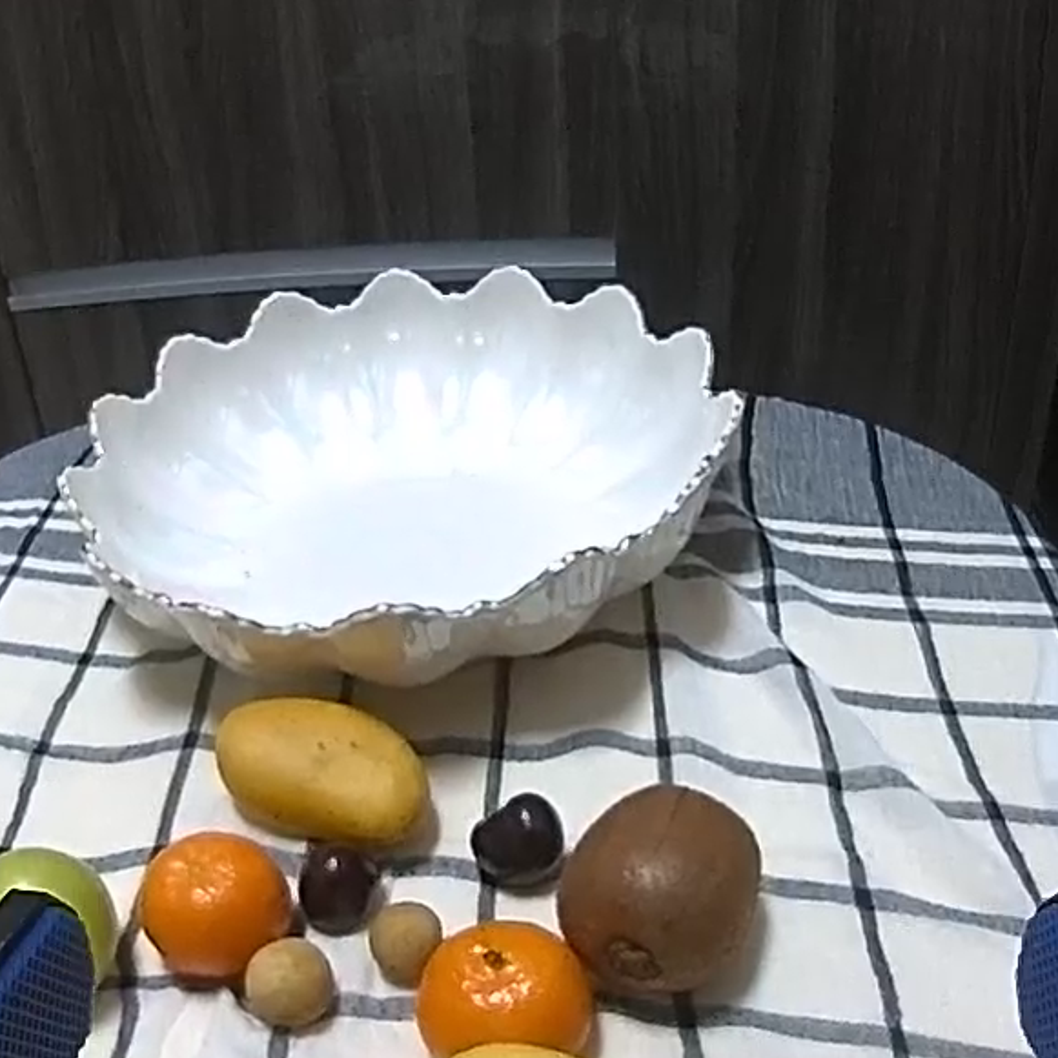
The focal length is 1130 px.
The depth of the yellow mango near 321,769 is 35 centimeters.
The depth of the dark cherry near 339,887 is 33 centimeters.
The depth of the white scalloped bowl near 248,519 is 51 centimeters.
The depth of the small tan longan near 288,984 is 30 centimeters.
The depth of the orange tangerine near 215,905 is 31 centimeters.
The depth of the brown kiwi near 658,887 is 29 centimeters.
